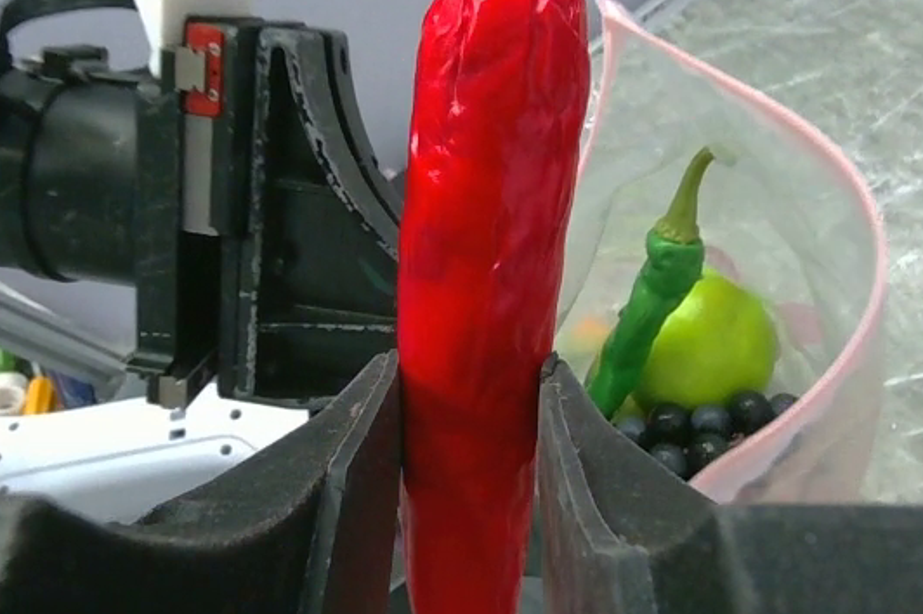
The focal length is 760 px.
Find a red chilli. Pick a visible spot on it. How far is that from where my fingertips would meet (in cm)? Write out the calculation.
Where the fingertips would meet: pixel (472, 374), depth ≈ 14.9 cm
Red chilli: pixel (505, 30), depth ≈ 11.5 cm
Forward = object depth - fingertip depth = 11.5 - 14.9 = -3.4 cm
Right of the fingertips ≈ 0.6 cm
Down from the fingertips ≈ -5.7 cm
Straight-line distance = sqrt(forward^2 + right^2 + down^2) = sqrt((-3.4)^2 + 0.6^2 + (-5.7)^2) = 6.7 cm
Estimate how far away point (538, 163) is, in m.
0.12
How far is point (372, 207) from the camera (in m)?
0.20
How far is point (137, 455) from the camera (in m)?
0.38
